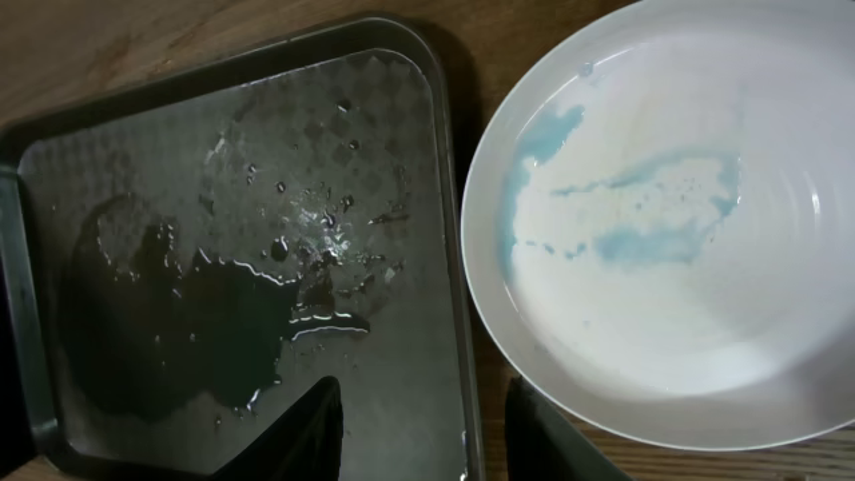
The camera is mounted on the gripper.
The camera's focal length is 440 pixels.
Is it a move to the right to line the TCP up with the dark grey tray at (170, 319)?
[A] No [B] Yes
[A]
Quick one: lateral offset from the jaws to the plate at (660, 221)?
[A] right 11 centimeters [B] left 11 centimeters
[A]
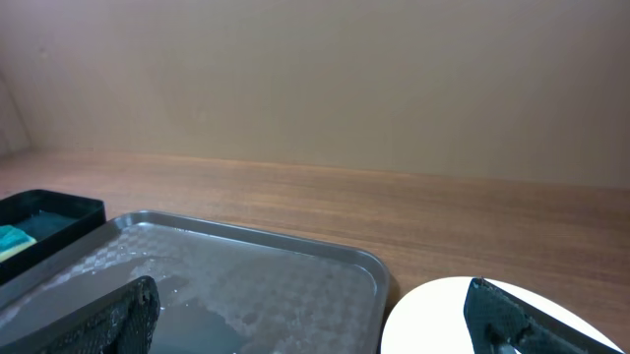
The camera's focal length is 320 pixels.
Is it a move to the right to line the TCP up with the grey tray at (270, 293)?
[A] No [B] Yes
[A]
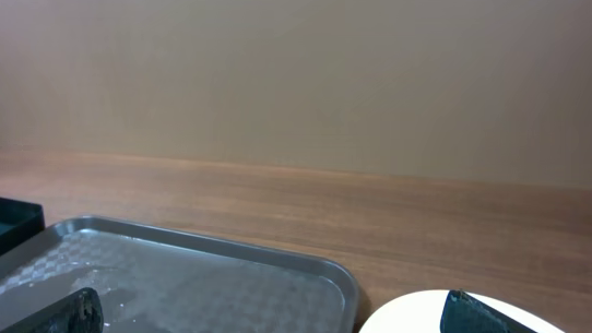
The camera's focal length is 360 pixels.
Is it a move to the right to line the TCP up with the grey tray at (223, 307)?
[A] No [B] Yes
[A]
